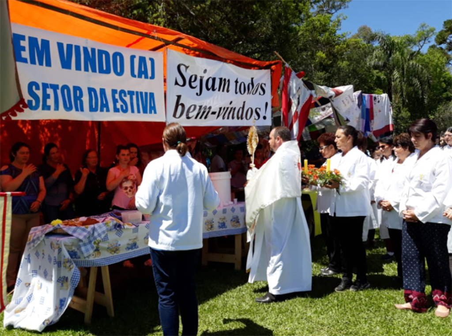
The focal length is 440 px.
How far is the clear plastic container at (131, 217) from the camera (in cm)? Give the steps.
Opposite edges: (121, 217), (142, 217)
Actual size ≈ 22.6 cm
Size in pixels = 142 − 121 = 21 px
Distance = focal length × actual size ÷ size in pixels = 440 × 22.6 ÷ 21 = 473.5 cm
